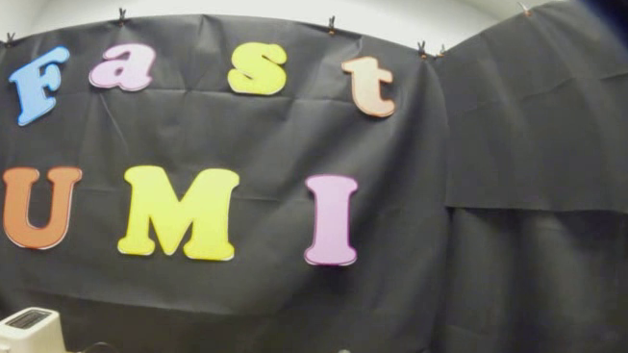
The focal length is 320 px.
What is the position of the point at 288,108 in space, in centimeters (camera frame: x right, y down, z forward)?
(-7.4, -25.6, 100.3)

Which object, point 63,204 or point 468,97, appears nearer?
point 63,204

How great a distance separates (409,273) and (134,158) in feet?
3.219

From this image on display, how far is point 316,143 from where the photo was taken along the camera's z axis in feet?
3.220

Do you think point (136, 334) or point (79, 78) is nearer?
point (136, 334)

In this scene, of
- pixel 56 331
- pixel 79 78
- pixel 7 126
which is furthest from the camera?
pixel 79 78

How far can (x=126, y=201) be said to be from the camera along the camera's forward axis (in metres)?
0.835

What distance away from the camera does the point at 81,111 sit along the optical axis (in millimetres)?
873

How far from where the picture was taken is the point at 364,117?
1.036 meters

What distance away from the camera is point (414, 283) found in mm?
926

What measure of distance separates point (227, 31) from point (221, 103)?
1.228 feet

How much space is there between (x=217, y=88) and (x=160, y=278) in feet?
2.383

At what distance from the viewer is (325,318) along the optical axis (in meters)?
0.869

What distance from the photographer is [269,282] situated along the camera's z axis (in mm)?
858

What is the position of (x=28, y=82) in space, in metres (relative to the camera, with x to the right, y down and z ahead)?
(-0.999, -0.513, 0.759)

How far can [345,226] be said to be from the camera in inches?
36.92

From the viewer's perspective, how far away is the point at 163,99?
0.935 m

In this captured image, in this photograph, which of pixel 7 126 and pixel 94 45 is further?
pixel 94 45

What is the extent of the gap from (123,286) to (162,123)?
61.2cm

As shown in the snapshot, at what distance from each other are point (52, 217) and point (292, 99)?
89.9cm

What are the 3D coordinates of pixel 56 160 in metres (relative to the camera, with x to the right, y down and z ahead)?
(-0.827, -0.120, 0.773)

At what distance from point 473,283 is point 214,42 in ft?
4.070

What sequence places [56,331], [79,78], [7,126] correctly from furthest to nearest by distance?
[79,78] > [7,126] > [56,331]
